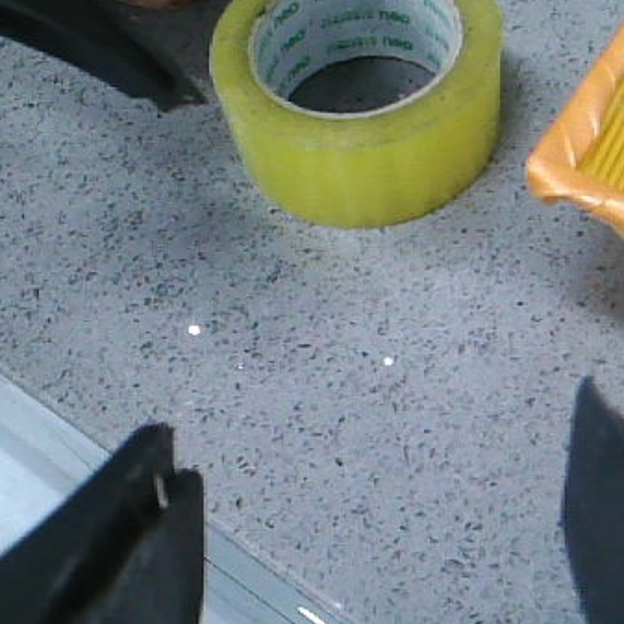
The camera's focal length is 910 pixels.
Query: Left or right: which way must the jaws travel to line up with the tape at (337,4)?
Result: left
Query: How far must the end effector move forward until its tips are level with the tape at (337,4)?
Result: 29.1 cm
Query: What vertical correction in the tool frame aligns the tool tip with the tape at (337,4)?
Result: up: 2.7 cm
